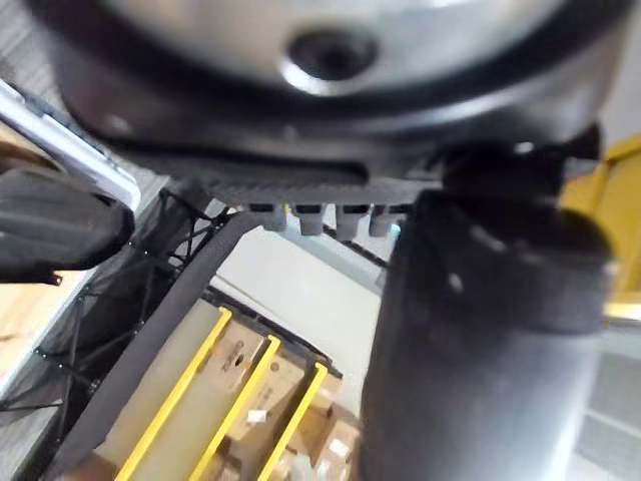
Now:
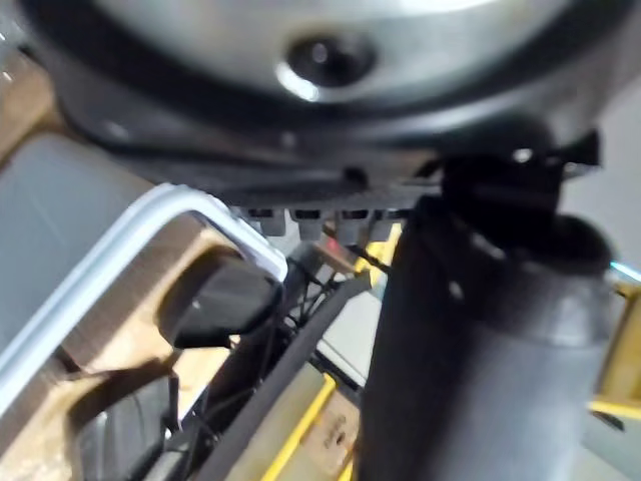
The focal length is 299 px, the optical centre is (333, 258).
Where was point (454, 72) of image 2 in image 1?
moved
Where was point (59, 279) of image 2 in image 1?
out of view
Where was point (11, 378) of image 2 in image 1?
out of view
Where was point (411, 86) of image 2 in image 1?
moved
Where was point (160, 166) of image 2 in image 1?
on the gripper
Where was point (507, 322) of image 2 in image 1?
on the gripper
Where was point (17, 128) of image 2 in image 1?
out of view
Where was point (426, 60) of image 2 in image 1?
moved
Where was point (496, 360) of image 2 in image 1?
moved
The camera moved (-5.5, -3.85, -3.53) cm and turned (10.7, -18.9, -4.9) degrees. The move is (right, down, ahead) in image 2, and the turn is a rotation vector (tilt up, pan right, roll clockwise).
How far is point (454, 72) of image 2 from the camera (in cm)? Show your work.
Match in image 1: it moved, so can't triangulate
Estimated depth ~ 4.1 cm
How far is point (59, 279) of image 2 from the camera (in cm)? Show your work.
Match in image 1: out of view, so can't triangulate
Estimated depth ~ 32.7 cm
